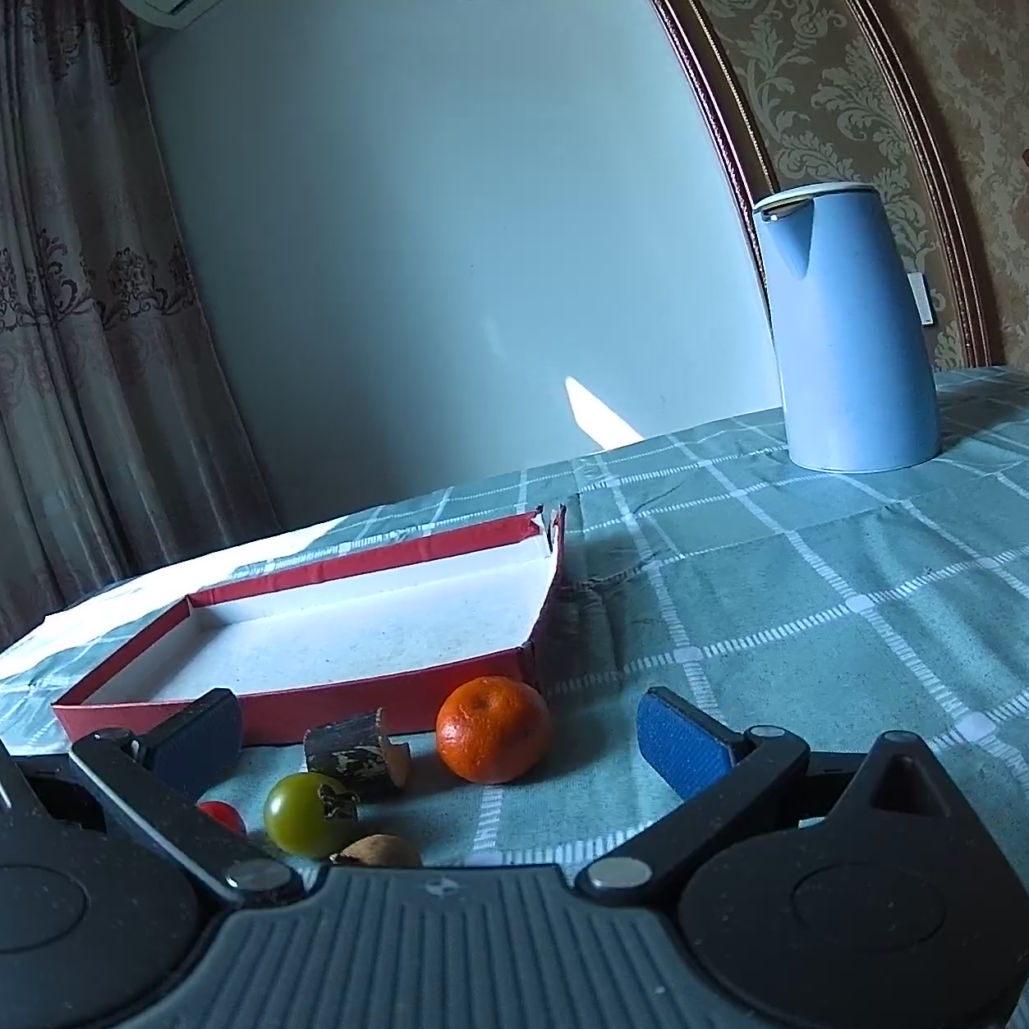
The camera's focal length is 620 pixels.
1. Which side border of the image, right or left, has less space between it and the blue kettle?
Right
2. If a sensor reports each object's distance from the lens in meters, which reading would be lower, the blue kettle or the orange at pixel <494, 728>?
The orange
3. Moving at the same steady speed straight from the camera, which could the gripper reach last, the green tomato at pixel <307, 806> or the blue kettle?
The blue kettle
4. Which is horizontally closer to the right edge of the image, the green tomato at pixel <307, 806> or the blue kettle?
The blue kettle
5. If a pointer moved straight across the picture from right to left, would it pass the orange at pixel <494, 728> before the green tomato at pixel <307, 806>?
Yes
